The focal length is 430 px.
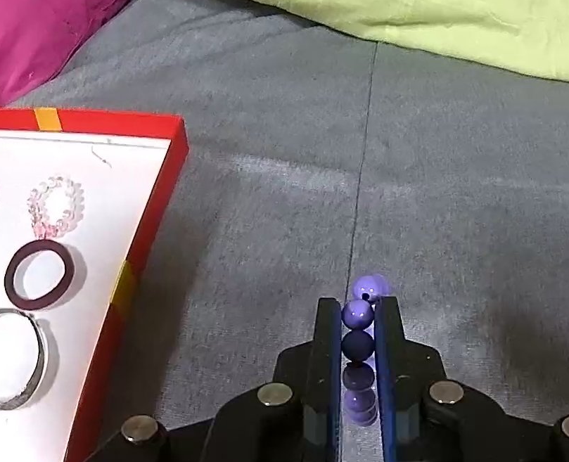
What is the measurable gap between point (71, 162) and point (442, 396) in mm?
299

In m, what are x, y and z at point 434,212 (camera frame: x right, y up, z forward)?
(0.099, 0.012, 0.274)

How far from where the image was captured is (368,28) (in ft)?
1.353

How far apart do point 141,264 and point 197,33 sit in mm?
281

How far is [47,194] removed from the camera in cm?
27.5

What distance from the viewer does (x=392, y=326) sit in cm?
10.4

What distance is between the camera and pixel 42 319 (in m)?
0.218

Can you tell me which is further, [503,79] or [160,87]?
[503,79]

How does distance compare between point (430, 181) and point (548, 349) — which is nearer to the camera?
point (548, 349)

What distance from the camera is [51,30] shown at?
1.218 ft

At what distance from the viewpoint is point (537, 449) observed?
0.202 ft

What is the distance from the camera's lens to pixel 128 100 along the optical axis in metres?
0.347

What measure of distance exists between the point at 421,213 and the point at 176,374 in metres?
0.182

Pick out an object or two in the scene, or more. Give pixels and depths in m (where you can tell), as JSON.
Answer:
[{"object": "purple bead bracelet", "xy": [357, 313]}, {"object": "grey bed", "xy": [492, 174], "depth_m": 0.297}, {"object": "red tray", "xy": [143, 237], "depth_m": 0.235}]

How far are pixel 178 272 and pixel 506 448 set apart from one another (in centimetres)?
20.9

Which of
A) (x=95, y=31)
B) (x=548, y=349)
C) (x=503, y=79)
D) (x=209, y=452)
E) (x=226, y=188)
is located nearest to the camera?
(x=209, y=452)

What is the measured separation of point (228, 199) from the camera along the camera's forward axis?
27.9cm

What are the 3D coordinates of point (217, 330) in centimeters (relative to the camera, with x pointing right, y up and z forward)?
(-3.6, -5.2, 22.2)
